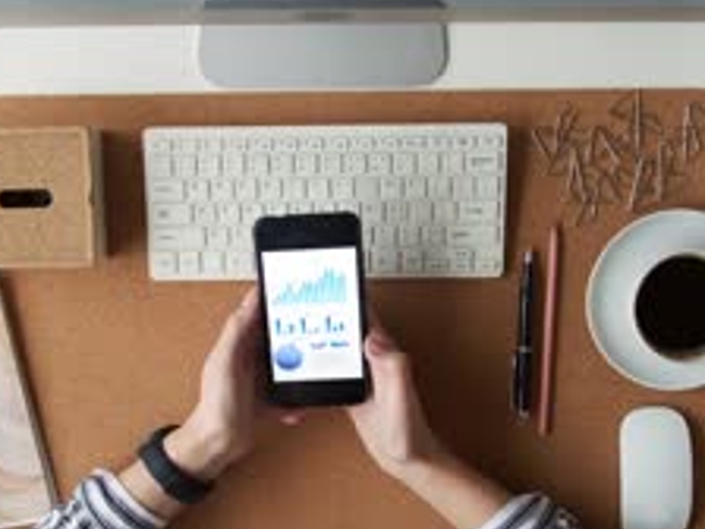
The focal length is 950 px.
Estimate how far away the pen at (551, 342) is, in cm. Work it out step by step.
Opposite edges: (555, 225), (545, 434)
Real size across the line of sight ≈ 16.8 cm
Size in pixels = √((555 - 545)² + (434 - 225)²) = 209 px
Depth = focal length × real size / size in pixels = 950 × 16.8 / 209 = 76.4 cm
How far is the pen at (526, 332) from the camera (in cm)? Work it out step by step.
Opposite edges: (530, 248), (521, 417)
Real size across the line of sight ≈ 13.5 cm
Size in pixels = √((530 - 521)² + (417 - 248)²) = 169 px
Depth = focal length × real size / size in pixels = 950 × 13.5 / 169 = 75.9 cm
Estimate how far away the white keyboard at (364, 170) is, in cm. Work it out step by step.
Opposite edges: (144, 202), (506, 200)
Real size across the line of sight ≈ 28.6 cm
Size in pixels = √((506 - 144)² + (202 - 200)²) = 362 px
Depth = focal length × real size / size in pixels = 950 × 28.6 / 362 = 75.1 cm
